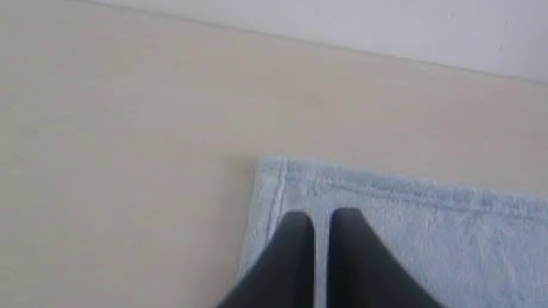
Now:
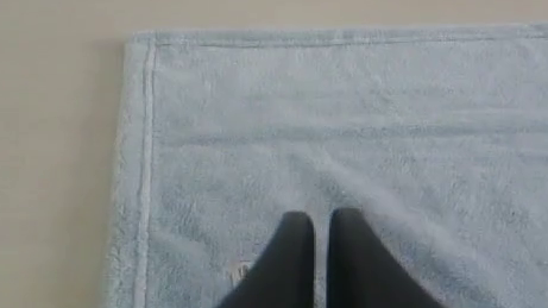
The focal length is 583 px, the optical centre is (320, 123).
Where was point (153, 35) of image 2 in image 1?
[285, 165]
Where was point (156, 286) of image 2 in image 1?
out of view
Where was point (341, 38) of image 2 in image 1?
[479, 204]
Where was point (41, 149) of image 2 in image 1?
[158, 300]
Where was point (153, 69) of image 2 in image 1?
[279, 212]
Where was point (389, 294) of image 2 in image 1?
on the gripper
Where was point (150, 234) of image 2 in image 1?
out of view
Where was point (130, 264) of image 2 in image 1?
out of view
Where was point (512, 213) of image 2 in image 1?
out of view
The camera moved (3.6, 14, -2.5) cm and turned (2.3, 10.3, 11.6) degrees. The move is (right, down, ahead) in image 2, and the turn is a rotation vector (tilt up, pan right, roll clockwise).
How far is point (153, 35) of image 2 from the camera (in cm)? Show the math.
Same point in image 1: (285, 165)
Lens distortion: small
Without the rotation = (285, 165) rotated by (-2.3, -10.3, -11.6) degrees = (190, 207)
Parallax in y = 207 - 35 = 172 px
Pixels from centre = 207 - 123 = 84 px
Depth = (focal length * move down - pixels from centre * move ahead) / parallax = (583 * 14 - 84 * (-2.5)) / 172 = (8162 - (-210)) / 172 = 8372 / 172 = 48.7 cm
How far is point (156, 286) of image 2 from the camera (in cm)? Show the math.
Same point in image 1: out of view, so can't triangulate
Depth by eye ≈ 30.6 cm
